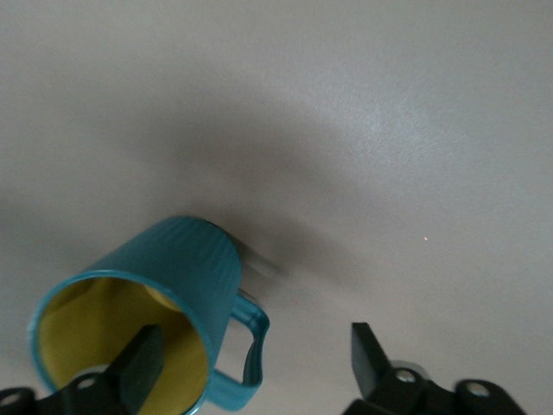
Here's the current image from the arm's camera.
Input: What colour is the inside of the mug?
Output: The inside of the mug is yellow.
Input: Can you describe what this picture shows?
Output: A blue mug with a yellow inside lies on its side on a plain greyish surface, with two black gripper fingers at the bottom of the view, one of them in front of the mug's opening.
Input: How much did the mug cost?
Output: I can't tell what the mug cost from this photo.
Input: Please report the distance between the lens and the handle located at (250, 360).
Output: Roughly 8.1 inches
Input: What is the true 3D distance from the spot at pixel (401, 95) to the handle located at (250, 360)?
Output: Roughly 7.2 inches
